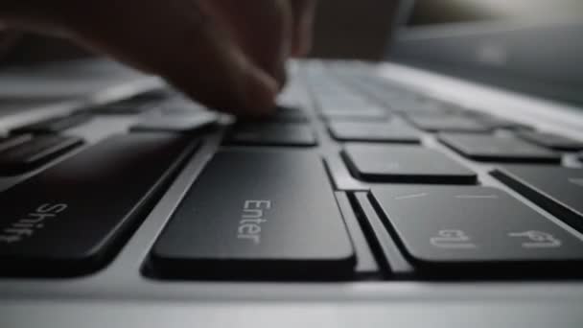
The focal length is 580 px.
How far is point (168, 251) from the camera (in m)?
0.04
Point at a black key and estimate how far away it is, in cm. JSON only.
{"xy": [257, 221], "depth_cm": 5.2}
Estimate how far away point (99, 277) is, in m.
0.04
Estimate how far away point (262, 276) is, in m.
0.04
